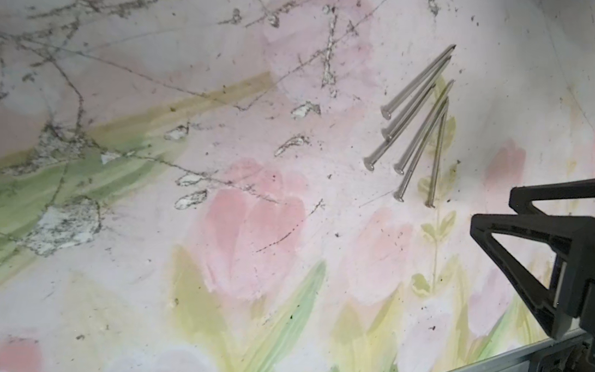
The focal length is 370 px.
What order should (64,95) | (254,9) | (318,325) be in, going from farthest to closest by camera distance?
(318,325), (254,9), (64,95)

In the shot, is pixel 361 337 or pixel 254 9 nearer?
pixel 254 9

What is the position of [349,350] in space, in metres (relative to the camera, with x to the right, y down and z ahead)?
(0.038, 0.109, 0.252)

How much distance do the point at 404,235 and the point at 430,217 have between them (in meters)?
0.03

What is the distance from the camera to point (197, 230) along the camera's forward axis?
195 mm

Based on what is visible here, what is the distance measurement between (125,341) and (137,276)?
0.03 meters

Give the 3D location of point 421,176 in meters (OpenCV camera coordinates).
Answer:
(0.089, -0.007, 0.251)

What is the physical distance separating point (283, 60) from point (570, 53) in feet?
0.93

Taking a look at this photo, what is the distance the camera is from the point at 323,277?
23.2cm

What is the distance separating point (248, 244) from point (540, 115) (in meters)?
0.28

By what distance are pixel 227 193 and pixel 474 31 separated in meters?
0.20

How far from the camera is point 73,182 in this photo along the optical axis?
6.76 inches

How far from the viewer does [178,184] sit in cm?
18.8

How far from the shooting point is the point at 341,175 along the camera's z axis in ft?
0.73

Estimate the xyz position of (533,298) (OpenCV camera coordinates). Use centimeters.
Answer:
(13.8, 6.1, 19.1)

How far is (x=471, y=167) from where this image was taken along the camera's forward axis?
27.3cm

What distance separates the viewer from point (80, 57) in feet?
0.54

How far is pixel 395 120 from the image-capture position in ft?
0.77

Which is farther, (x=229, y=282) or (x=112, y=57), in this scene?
(x=229, y=282)

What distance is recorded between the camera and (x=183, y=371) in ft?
0.67

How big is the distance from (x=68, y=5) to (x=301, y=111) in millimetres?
102

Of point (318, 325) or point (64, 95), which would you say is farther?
point (318, 325)

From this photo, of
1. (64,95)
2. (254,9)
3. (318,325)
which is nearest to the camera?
(64,95)
